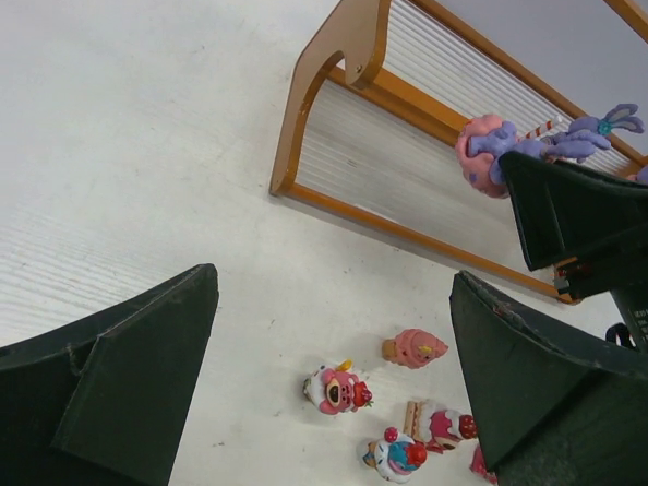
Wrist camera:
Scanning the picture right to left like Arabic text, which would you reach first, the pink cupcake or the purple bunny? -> The purple bunny.
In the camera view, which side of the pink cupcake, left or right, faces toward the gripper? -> Left.
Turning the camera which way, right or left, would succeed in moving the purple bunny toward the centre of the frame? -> Right.
